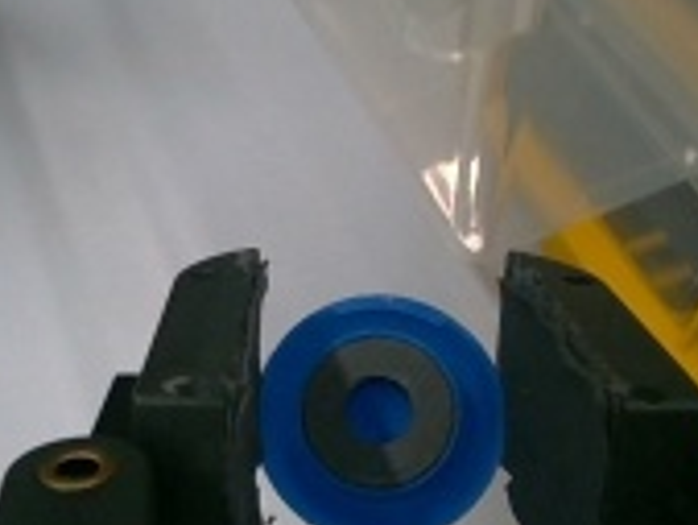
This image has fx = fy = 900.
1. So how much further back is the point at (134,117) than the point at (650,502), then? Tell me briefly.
30.8cm.
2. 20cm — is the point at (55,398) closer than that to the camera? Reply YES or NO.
NO
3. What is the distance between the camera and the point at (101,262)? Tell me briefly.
33.7cm from the camera.
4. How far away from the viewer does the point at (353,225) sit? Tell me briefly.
35.0cm, roughly.
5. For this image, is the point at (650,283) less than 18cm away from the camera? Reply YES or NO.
NO
